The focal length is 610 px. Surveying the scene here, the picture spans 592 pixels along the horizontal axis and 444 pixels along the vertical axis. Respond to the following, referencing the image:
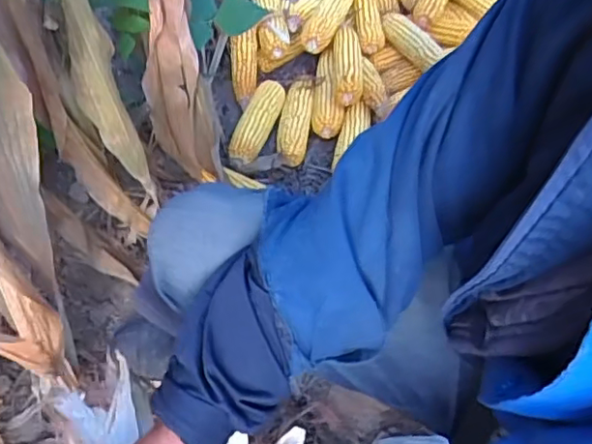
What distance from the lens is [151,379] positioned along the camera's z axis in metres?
0.879

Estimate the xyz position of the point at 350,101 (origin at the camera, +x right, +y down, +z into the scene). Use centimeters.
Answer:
(10.0, -22.1, 112.1)

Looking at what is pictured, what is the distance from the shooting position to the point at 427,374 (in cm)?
53.0

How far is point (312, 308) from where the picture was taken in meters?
0.409

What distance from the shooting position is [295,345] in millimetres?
427

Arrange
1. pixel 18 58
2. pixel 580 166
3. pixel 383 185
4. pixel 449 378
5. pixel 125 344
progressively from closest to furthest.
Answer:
pixel 580 166 < pixel 383 185 < pixel 449 378 < pixel 18 58 < pixel 125 344

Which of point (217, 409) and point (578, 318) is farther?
point (217, 409)

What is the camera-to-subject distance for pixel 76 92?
27.85 inches

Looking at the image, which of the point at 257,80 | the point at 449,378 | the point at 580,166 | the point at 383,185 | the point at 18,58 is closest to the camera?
the point at 580,166

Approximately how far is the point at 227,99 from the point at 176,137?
0.255 metres

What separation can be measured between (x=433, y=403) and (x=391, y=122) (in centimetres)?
28.2

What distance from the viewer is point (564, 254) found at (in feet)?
0.844

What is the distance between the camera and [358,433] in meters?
0.872

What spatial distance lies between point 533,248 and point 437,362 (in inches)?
10.90

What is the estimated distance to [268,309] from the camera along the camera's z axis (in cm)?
42.5

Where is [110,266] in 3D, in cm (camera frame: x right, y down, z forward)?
(-27.0, 6.5, 88.8)

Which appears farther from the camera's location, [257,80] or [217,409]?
[257,80]

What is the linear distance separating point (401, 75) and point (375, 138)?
86.0 centimetres

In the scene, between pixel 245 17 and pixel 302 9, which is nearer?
pixel 245 17

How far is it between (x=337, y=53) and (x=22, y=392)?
809 mm

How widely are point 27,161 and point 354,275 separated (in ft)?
1.141

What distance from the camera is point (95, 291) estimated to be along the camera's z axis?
0.973 meters

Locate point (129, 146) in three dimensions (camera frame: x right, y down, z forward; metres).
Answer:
(-0.215, -0.097, 0.784)
